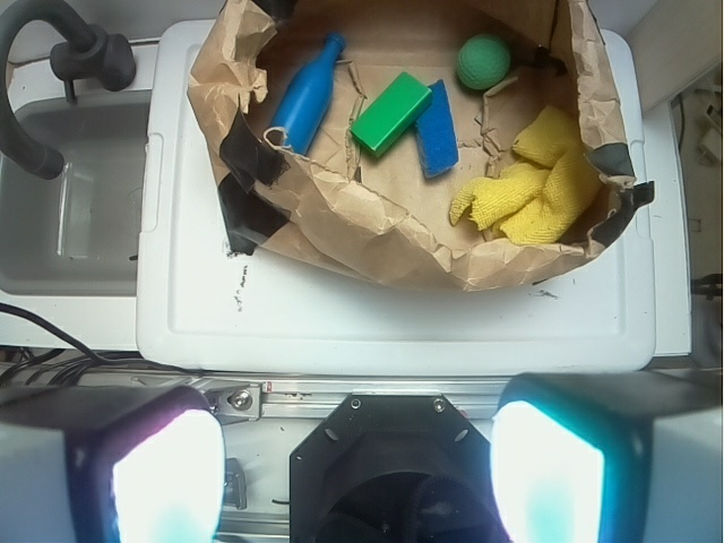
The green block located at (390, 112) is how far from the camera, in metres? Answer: 0.284 metres
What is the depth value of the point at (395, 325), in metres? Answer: 0.291 metres
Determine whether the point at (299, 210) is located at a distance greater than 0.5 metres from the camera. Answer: No
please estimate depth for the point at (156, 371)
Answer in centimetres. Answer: 30.7 centimetres
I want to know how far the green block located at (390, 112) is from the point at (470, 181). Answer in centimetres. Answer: 8.3 centimetres
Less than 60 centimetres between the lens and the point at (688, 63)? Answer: Yes
